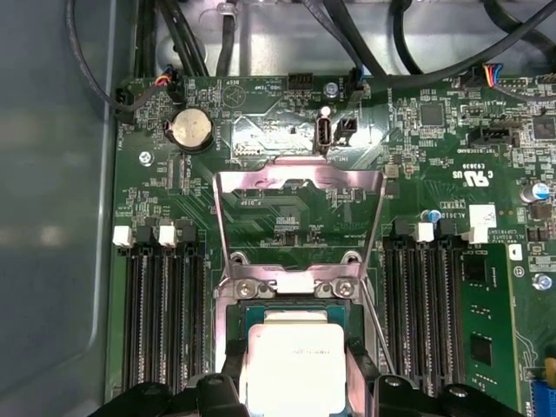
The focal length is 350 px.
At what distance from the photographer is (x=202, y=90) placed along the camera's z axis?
0.18 metres

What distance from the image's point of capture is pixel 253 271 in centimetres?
16.3

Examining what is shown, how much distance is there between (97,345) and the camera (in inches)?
6.24

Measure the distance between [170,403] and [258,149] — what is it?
4.64 inches

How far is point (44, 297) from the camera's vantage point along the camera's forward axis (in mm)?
125

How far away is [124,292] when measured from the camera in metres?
0.16

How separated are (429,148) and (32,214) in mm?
176

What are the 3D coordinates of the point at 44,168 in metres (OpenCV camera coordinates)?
(-0.085, -0.016, 0.126)

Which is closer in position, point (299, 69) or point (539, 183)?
point (539, 183)

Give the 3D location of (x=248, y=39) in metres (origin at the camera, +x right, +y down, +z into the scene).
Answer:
(-0.016, -0.100, 0.198)

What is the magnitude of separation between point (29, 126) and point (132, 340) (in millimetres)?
102

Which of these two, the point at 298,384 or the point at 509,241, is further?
the point at 509,241

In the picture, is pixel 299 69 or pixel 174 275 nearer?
pixel 174 275

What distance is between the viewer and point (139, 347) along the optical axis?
0.531 feet

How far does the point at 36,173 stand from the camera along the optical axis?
0.396ft

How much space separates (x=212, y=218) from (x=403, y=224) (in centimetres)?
9.0

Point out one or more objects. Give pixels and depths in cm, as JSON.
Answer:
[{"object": "silver-grey chip", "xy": [292, 364], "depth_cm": 15.0}, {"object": "green circuit board", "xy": [278, 113], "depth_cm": 17.7}, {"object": "metal cover", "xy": [300, 171], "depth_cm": 12.0}]

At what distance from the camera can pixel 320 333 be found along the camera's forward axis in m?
0.15
